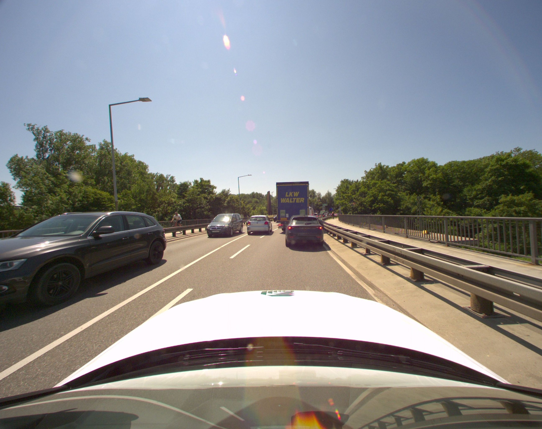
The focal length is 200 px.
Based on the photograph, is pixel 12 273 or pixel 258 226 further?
pixel 258 226

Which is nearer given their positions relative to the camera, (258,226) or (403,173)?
(258,226)

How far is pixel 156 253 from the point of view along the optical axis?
6.51 metres

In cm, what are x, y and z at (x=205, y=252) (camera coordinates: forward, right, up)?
(825, -280, -156)

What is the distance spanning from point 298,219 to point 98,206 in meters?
47.5

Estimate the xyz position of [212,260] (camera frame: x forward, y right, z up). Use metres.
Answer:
(6.67, -2.04, -1.53)

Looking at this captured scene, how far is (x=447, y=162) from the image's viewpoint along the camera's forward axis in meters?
62.6

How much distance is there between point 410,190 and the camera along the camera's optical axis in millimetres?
59950

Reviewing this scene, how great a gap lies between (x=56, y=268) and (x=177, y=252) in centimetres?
468

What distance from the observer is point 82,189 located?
34.1 meters

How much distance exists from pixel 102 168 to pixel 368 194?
69416mm

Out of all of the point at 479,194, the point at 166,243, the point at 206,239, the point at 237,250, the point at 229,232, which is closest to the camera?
the point at 166,243

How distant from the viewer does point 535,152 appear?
53499mm

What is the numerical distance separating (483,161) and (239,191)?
6635 centimetres

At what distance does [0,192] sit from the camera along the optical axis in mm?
27595

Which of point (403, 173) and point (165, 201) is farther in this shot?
point (403, 173)

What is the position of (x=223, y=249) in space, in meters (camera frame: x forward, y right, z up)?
(8.80, -2.22, -1.54)

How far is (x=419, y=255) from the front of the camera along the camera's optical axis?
3.94 m

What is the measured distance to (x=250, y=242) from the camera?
10.9 m

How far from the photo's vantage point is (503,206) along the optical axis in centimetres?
3663

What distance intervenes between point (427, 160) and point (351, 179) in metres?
22.4

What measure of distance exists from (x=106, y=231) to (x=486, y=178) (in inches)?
2929

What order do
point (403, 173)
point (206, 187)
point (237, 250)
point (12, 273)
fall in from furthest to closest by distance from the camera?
point (403, 173) → point (206, 187) → point (237, 250) → point (12, 273)
